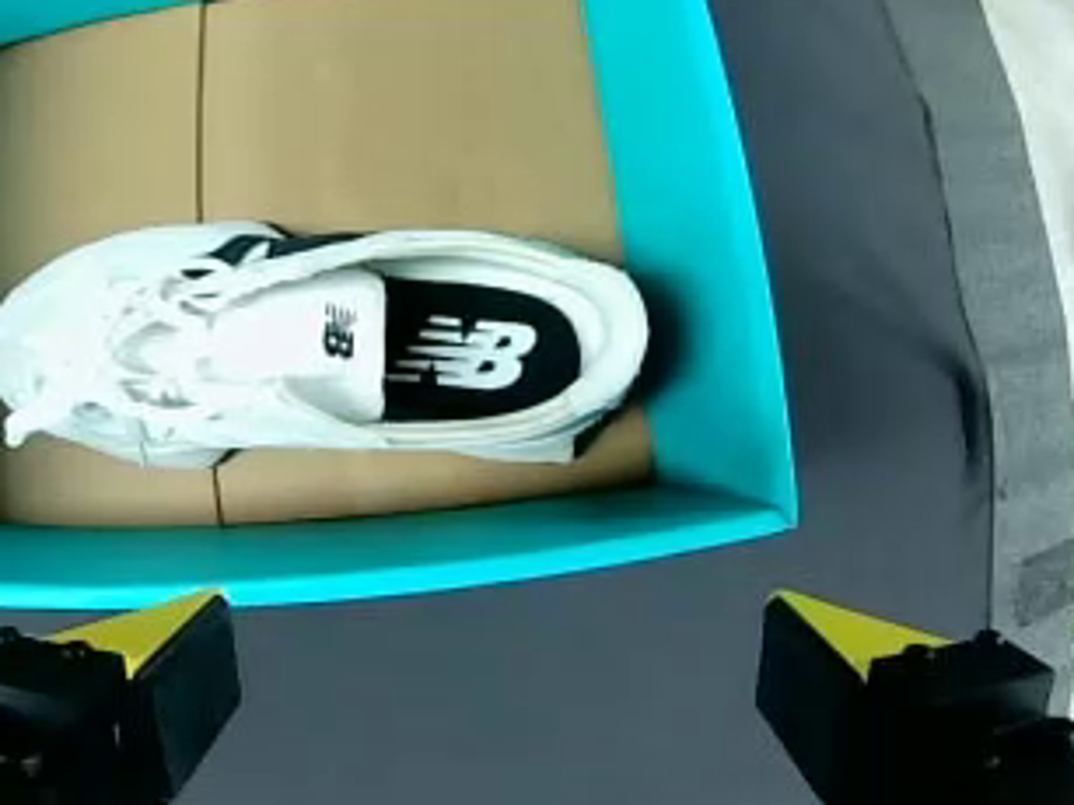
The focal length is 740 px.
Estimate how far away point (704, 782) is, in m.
0.337
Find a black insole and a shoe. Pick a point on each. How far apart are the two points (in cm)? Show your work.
Black insole: pixel (474, 351), depth ~ 30.2 cm
Shoe: pixel (162, 348), depth ~ 25.5 cm
Difference in the image plane ~ 11.5 cm
Depth difference = 30.2 - 25.5 = 4.7 cm
Total distance = sqrt(difference in the image plane**2 + depth difference**2) = sqrt(11.5**2 + 4.7**2) = 12.4 cm
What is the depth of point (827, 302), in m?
0.374
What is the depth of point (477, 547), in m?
0.229
